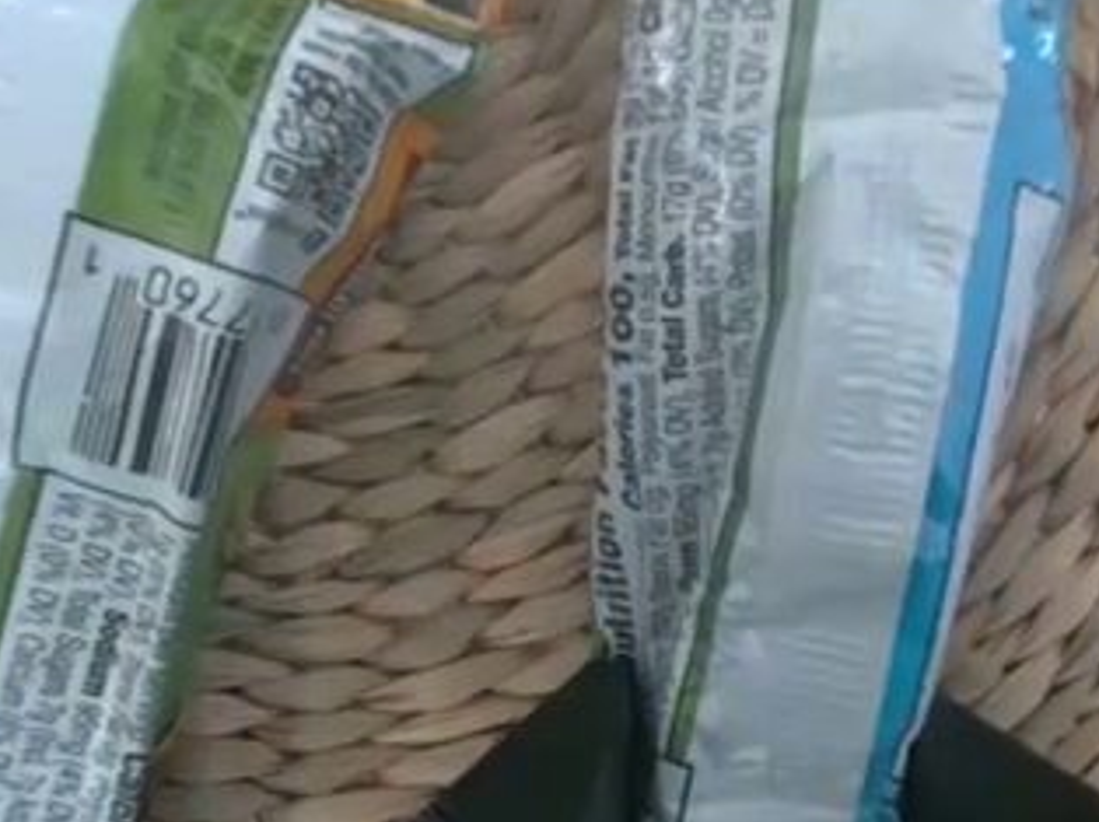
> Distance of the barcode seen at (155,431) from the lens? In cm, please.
around 8.6 cm
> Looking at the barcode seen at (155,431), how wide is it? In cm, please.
around 1.1 cm
